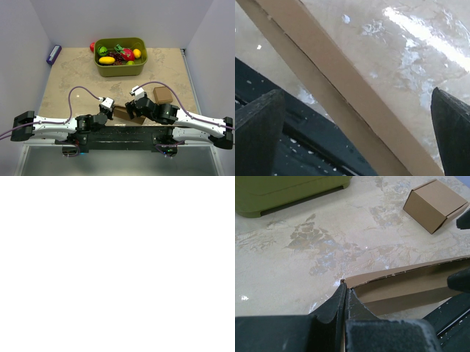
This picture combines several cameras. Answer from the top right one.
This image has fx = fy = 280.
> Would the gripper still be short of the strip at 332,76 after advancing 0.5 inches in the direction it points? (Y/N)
Y.
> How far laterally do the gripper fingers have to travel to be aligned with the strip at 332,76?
1.6 centimetres left.
